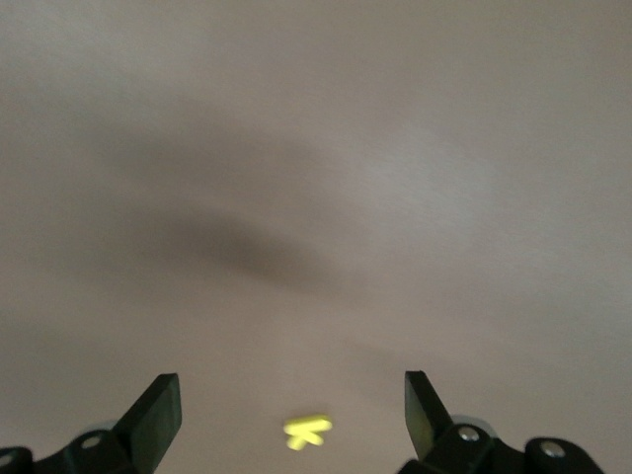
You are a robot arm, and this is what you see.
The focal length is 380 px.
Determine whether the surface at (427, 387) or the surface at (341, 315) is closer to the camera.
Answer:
the surface at (427, 387)
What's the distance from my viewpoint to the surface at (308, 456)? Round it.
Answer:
31 centimeters
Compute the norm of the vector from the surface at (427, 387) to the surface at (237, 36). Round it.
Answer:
24 centimeters
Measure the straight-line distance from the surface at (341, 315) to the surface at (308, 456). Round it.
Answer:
13 centimeters
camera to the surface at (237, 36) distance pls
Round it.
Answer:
25 centimeters
